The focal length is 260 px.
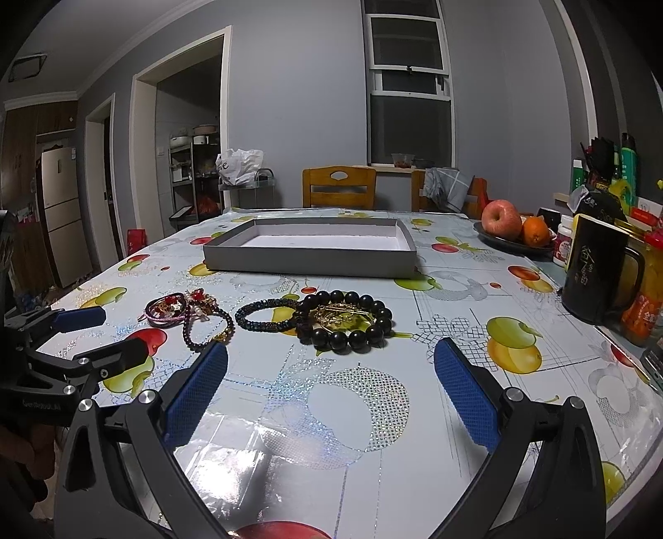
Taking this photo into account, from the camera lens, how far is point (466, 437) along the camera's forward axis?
107 mm

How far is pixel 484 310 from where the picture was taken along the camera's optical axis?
0.233 metres

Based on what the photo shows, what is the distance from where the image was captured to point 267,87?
1.278m

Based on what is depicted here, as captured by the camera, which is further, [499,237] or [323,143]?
[323,143]

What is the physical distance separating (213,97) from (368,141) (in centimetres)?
264.0

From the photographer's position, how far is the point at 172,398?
65 millimetres

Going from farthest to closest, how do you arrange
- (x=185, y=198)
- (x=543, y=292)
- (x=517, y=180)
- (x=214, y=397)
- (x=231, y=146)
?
(x=185, y=198), (x=231, y=146), (x=517, y=180), (x=543, y=292), (x=214, y=397)

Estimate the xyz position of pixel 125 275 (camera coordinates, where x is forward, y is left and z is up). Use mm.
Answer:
(337, 350, -6)

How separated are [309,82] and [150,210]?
6.335 ft

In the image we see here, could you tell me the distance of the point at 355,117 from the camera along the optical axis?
1.284 meters

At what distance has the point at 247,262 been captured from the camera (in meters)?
0.326

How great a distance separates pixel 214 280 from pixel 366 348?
22.6 centimetres

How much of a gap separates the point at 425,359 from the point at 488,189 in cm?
151.2

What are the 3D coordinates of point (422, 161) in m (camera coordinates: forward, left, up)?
(1.293, -0.537, 0.631)

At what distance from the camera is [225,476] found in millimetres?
91

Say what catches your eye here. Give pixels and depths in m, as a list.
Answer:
- shallow grey tray [309, 258]: 0.310 m

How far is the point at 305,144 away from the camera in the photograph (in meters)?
1.392

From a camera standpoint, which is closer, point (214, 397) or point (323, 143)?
point (214, 397)
